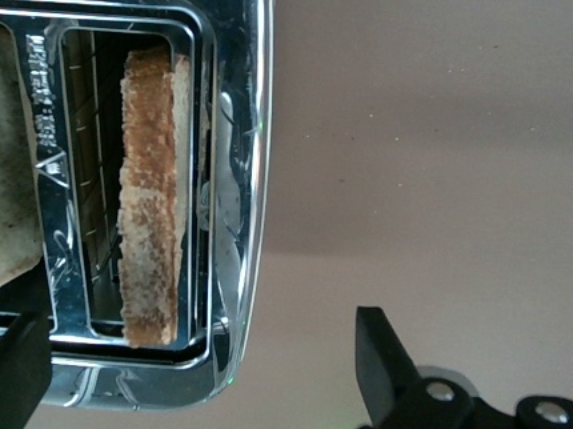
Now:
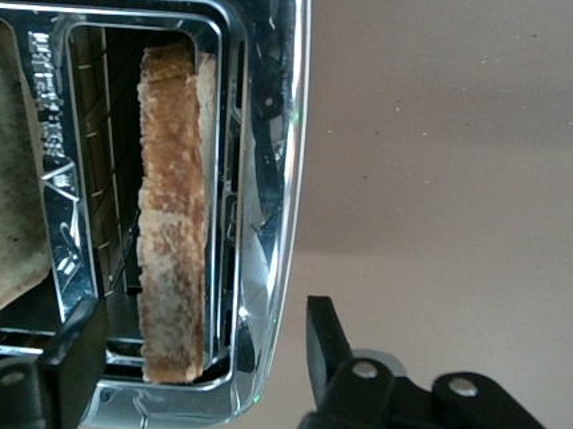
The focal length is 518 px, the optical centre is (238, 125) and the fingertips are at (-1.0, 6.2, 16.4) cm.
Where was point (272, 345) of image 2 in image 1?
[245, 329]
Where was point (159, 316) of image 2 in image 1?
[136, 280]
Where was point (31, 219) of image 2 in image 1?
[24, 208]
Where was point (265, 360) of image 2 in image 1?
[239, 341]
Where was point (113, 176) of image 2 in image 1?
[101, 169]
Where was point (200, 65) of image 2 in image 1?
[176, 65]
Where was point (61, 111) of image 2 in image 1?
[54, 105]
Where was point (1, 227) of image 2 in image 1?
out of view
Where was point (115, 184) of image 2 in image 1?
[102, 177]
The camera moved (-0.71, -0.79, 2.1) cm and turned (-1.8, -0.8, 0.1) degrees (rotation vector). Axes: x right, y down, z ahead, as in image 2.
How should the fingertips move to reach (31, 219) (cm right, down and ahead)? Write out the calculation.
Same point in image 1: (24, 208)
Lens distortion: small
Without the rotation = (24, 208) rotated by (1.8, 0.8, -0.1) degrees = (33, 191)
Disparity in y = 191 - 219 = -28 px
Pixels from centre = 191 - 125 = 66 px
Depth = (focal length * move down - pixels from centre * move ahead) / disparity = (518 * (-0.79) - 66 * 2.1) / (-28) = (-409.22 - 138.6) / (-28) = -547.82 / (-28) = 19.6 cm
Right of the camera = (x - centre x) * depth / focal length = (31 - 238) * 19.6 / 518 = -7.8 cm
Down from the camera = (y - centre y) * depth / focal length = (219 - 125) * 19.6 / 518 = 3.6 cm
From the fingertips = (right, down, depth) - fingertips = (-7.8, 3.6, 19.6) - (-1.0, 6.2, 16.4) = (-6.8, -2.6, 3.2) cm
If I closed now, would that point be between the fingertips? no
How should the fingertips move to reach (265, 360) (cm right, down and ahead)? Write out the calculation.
Same point in image 1: (239, 341)
Lens distortion: small
Without the rotation = (239, 341) rotated by (1.8, 0.8, -0.1) degrees = (247, 322)
Disparity in y = 322 - 360 = -38 px
Pixels from centre = 322 - 125 = 197 px
Depth = (focal length * move down - pixels from centre * move ahead) / disparity = (518 * (-0.79) - 197 * 2.1) / (-38) = (-409.22 - 413.7) / (-38) = -822.92 / (-38) = 21.7 cm
Right of the camera = (x - centre x) * depth / focal length = (265 - 238) * 21.7 / 518 = 1.1 cm
Down from the camera = (y - centre y) * depth / focal length = (360 - 125) * 21.7 / 518 = 9.8 cm
From the fingertips = (right, down, depth) - fingertips = (1.1, 9.8, 21.7) - (-1.0, 6.2, 16.4) = (2.1, 3.6, 5.3) cm
If I closed now, would that point be between the fingertips? no
